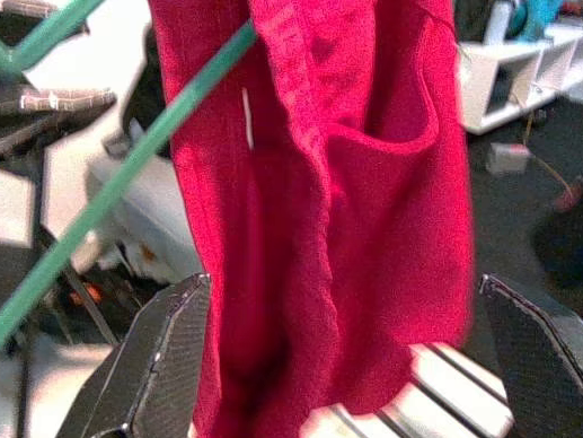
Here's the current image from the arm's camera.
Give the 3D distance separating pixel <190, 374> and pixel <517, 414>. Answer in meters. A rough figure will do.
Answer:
About 0.07 meters.
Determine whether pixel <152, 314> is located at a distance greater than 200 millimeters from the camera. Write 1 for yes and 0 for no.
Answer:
0
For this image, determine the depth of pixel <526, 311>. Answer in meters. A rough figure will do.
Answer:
Estimated at 0.09 meters.
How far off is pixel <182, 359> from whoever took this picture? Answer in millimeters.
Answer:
88 millimeters from the camera.
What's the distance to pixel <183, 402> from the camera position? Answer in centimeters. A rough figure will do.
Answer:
Depth: 9 centimeters.
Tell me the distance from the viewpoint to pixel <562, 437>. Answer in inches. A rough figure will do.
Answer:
Pixel <562, 437> sits about 3 inches away.
